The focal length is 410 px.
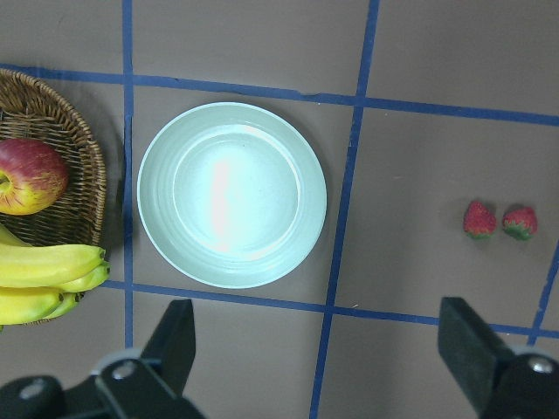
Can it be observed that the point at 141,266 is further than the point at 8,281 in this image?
Yes

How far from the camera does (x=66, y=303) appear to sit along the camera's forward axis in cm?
42.3

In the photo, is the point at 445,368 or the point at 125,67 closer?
the point at 125,67

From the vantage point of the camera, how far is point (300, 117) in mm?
419

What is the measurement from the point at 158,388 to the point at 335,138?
0.36 meters

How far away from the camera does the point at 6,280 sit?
37.2 centimetres

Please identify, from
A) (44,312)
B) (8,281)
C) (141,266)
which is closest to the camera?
(8,281)

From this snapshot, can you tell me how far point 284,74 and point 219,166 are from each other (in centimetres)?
11.5

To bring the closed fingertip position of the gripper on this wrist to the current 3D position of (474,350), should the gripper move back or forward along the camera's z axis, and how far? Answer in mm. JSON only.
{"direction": "back", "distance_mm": 42}

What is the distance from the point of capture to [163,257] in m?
0.44

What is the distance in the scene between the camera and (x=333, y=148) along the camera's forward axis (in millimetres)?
427

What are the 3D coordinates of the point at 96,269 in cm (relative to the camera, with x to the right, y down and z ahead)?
(-18.8, 6.0, 40.3)

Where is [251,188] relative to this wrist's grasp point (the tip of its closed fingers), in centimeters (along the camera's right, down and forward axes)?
(-4.9, -5.9, 27.8)

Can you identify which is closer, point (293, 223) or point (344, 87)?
point (344, 87)

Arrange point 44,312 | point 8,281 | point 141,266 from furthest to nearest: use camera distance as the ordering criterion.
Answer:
point 141,266 > point 44,312 > point 8,281

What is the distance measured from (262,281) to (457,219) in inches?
8.71

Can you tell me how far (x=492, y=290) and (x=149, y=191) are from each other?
1.294 feet

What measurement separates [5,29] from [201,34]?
7.94 inches

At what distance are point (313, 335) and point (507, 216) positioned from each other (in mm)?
254

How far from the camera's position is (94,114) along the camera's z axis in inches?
16.95

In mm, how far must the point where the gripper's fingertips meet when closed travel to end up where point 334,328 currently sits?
346

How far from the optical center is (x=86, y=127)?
1.299 ft

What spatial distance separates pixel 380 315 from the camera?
0.48m

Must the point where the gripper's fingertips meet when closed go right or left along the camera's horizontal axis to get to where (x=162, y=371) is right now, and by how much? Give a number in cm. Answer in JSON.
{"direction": "left", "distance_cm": 4.5}

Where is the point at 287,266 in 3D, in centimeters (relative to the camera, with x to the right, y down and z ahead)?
(0.1, 6.3, 44.2)

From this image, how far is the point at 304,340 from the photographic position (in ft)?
1.62

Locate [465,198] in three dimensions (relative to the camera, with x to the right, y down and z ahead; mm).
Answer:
(190, -10, 434)
